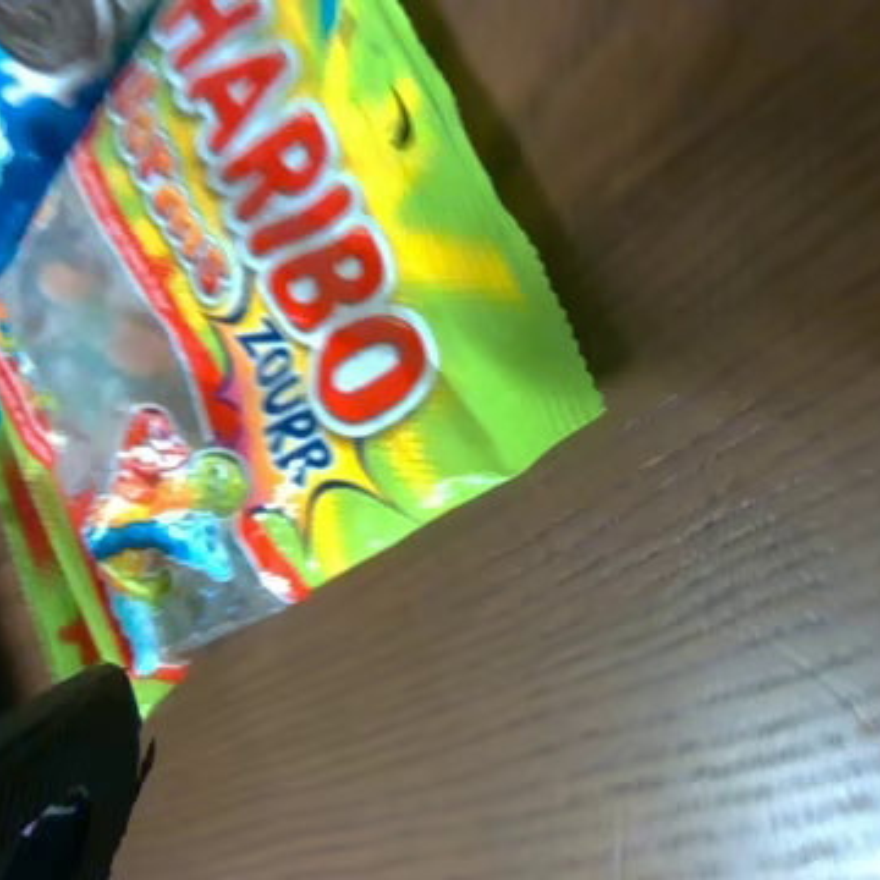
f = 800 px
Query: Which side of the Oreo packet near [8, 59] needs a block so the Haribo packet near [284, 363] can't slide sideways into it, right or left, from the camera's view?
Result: Right.
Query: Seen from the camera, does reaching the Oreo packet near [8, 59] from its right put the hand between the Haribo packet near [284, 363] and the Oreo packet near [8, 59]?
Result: Yes.
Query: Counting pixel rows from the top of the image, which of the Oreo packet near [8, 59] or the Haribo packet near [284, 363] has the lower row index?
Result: The Oreo packet.
